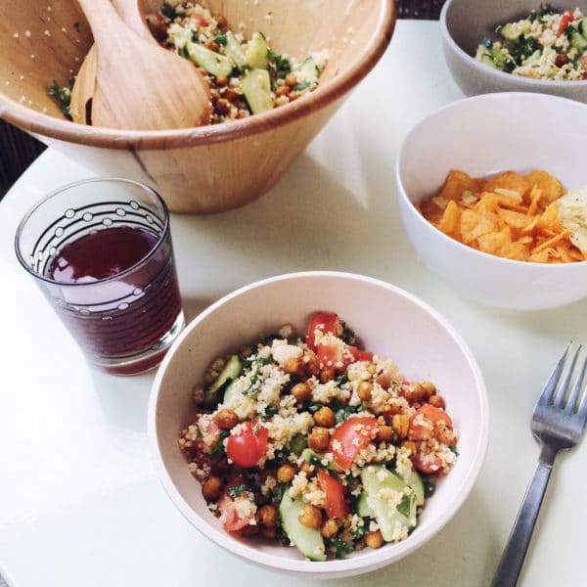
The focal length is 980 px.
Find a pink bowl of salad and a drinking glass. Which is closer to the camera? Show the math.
Pink bowl of salad: pixel (319, 422), depth ≈ 45.1 cm
Drinking glass: pixel (106, 270), depth ≈ 49.8 cm
Comparison: 45.1 < 49.8
Closer to the camera: pink bowl of salad
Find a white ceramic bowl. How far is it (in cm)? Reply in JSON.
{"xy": [378, 334], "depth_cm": 49.0}
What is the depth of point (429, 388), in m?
0.468
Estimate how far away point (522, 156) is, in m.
0.588
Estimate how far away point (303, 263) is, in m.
0.559
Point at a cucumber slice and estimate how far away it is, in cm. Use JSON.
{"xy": [381, 501], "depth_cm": 42.2}
